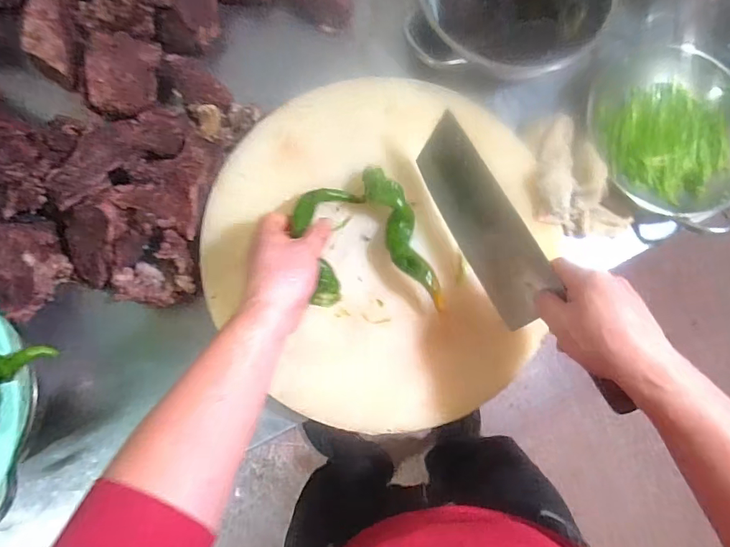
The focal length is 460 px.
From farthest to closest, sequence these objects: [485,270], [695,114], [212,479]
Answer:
[695,114] → [485,270] → [212,479]

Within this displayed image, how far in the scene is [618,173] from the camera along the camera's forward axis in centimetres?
58.5

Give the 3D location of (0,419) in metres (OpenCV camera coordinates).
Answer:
(-0.301, 0.122, 0.401)

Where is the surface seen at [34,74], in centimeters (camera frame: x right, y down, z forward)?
(-42.7, -25.8, 62.5)

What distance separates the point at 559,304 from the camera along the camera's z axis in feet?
1.312

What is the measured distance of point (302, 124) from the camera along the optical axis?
0.567 metres

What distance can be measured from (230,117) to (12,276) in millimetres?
302

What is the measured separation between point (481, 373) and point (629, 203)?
11.21 inches

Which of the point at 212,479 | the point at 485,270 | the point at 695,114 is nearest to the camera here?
the point at 212,479

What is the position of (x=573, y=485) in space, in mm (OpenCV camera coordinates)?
(588, 596, 1276)

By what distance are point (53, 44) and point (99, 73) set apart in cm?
7.5

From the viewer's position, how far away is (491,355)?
20.46 inches

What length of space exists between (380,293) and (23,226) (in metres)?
0.409

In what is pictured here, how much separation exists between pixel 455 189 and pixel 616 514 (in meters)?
1.178

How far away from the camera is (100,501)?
0.290 metres

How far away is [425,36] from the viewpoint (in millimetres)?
589

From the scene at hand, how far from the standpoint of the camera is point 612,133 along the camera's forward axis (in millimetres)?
591

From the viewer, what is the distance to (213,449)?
342 mm

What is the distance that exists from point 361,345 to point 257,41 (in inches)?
17.11

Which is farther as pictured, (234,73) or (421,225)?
(234,73)

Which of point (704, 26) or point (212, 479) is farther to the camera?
point (704, 26)

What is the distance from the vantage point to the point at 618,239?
1.907ft
